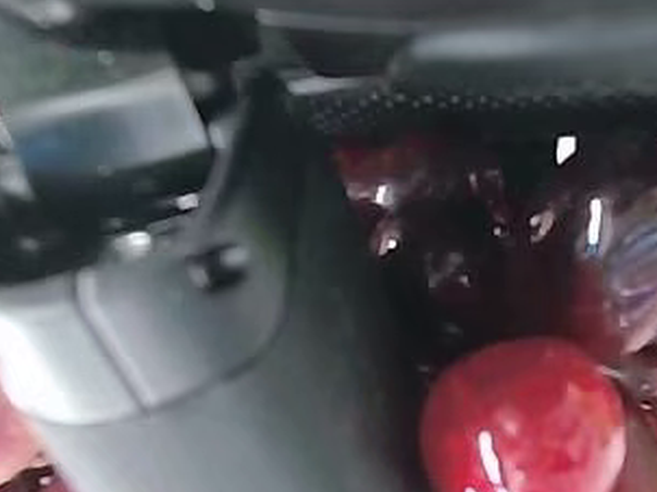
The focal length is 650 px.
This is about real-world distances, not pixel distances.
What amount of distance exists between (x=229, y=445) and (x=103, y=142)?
0.028 metres

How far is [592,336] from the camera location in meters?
0.074

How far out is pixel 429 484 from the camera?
2.74 inches

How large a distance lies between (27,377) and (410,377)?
3.8 centimetres

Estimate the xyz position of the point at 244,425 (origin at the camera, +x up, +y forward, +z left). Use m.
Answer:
(-0.016, 0.058, 0.007)

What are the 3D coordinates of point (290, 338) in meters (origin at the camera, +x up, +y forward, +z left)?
(-0.008, 0.058, 0.003)

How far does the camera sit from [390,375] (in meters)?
0.071

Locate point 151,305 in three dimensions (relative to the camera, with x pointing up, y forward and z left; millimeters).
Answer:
(-5, 55, 14)

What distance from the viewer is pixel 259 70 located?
0.062 meters

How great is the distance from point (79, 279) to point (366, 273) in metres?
0.029

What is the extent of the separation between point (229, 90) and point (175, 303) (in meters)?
0.019

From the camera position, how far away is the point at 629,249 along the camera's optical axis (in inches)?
2.76

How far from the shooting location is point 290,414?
0.192 ft

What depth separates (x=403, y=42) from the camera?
0.183 ft

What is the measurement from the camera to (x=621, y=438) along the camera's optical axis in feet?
0.219

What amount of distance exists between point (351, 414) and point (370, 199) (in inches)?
1.24

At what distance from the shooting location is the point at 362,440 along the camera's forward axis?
64 millimetres
